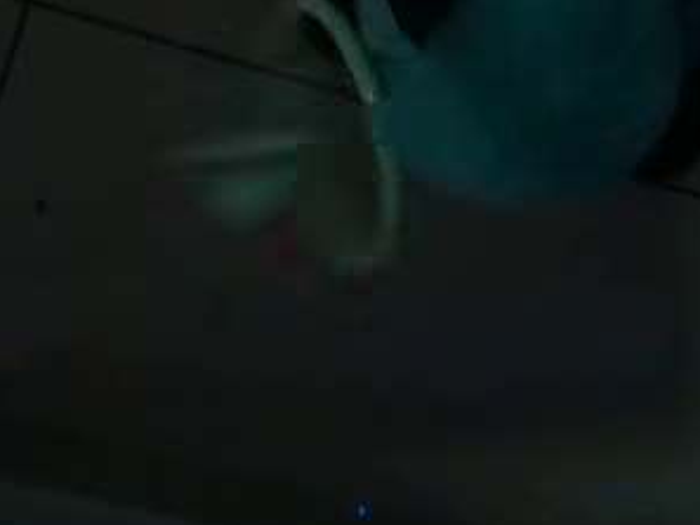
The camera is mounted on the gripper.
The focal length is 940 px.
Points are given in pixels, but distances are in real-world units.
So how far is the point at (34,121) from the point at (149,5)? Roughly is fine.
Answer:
11 cm.
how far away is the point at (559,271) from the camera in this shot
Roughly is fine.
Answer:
67 cm.
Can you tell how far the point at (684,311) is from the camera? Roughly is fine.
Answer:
68 cm.
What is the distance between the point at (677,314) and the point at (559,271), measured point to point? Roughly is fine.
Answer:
10 cm.
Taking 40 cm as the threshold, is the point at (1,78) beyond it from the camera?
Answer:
Yes.
